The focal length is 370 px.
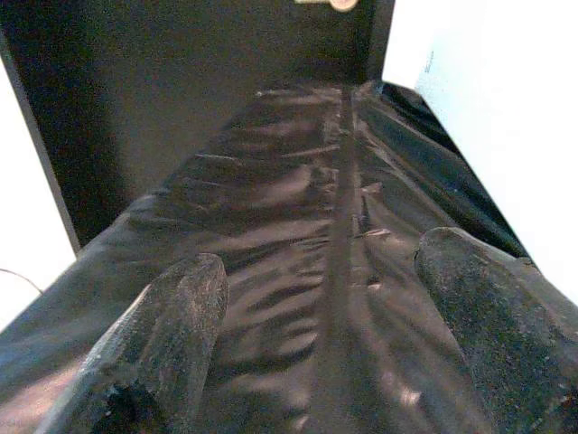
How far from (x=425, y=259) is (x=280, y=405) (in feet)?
0.312

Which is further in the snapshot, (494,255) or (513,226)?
(513,226)

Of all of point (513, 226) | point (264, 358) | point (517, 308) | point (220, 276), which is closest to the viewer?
point (517, 308)

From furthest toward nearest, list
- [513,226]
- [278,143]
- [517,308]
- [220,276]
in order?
1. [278,143]
2. [513,226]
3. [220,276]
4. [517,308]

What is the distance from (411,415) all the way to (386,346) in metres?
0.033

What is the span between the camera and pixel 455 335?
8.5 cm

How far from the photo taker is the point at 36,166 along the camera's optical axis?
0.907 metres

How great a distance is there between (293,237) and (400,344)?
9.9cm

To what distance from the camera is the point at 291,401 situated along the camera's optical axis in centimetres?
15.5

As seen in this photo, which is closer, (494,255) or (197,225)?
(494,255)

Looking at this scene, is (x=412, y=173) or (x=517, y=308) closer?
(x=517, y=308)

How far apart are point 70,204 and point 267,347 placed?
980 millimetres

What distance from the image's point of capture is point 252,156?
1.159 feet

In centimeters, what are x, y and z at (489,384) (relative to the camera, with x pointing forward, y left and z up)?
(7.2, -3.9, -3.3)

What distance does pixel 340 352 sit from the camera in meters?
0.177

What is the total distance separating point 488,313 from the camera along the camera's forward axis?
0.073m

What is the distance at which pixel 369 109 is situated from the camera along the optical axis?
49.4 cm

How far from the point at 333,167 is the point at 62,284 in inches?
9.23

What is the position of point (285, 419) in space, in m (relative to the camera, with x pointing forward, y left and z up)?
(0.150, 0.003, -0.083)

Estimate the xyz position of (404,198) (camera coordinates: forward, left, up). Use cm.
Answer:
(30.0, -9.1, 1.5)

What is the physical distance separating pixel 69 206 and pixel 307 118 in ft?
2.617

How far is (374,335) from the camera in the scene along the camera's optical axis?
7.29 inches

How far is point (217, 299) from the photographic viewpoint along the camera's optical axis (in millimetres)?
97
